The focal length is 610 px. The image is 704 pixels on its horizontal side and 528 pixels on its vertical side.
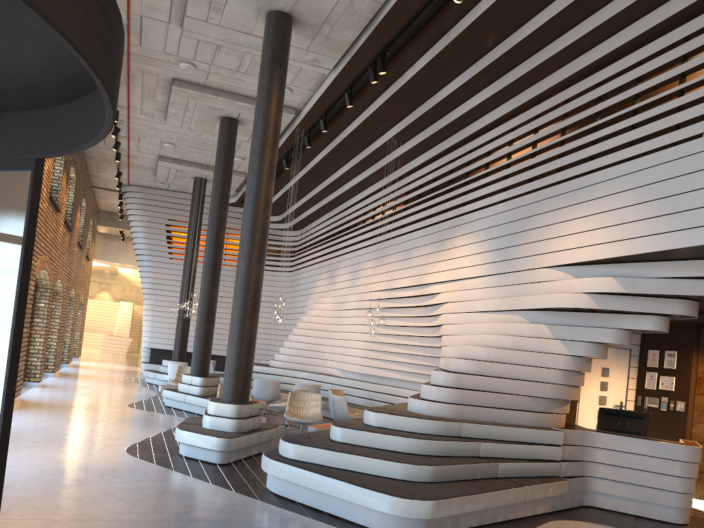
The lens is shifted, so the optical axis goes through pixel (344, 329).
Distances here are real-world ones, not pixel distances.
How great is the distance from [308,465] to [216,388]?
21.6 feet

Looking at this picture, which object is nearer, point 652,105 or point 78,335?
point 652,105

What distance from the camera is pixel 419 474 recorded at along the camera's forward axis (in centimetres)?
585

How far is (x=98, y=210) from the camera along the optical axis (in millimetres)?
24905

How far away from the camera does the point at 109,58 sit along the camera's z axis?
226 cm

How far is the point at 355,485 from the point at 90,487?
100 inches

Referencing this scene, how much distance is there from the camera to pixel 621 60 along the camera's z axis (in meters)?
6.85

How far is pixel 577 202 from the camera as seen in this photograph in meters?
7.22

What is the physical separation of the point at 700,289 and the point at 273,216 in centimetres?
1575

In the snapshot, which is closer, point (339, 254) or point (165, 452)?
point (165, 452)

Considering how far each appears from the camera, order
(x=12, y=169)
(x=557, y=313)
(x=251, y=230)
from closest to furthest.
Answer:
(x=12, y=169), (x=557, y=313), (x=251, y=230)

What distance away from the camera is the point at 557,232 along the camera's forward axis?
7.49 m

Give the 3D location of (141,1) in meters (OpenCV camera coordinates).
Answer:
(-2.87, -4.63, 8.57)

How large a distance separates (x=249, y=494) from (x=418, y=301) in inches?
236

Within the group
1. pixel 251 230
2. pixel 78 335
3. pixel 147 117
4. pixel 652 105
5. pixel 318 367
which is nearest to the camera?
pixel 652 105

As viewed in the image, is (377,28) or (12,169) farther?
(377,28)

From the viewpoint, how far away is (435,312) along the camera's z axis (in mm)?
10581

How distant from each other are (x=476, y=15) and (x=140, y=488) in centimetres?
664

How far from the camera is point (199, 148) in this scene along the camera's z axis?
49.6ft

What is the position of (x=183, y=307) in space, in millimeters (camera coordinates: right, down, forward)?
(-3607, -489, 13518)

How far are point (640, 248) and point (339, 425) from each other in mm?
3662

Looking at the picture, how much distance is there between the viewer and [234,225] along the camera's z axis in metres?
20.5

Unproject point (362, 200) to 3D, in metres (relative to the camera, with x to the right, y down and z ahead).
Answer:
(0.43, -3.15, 14.79)
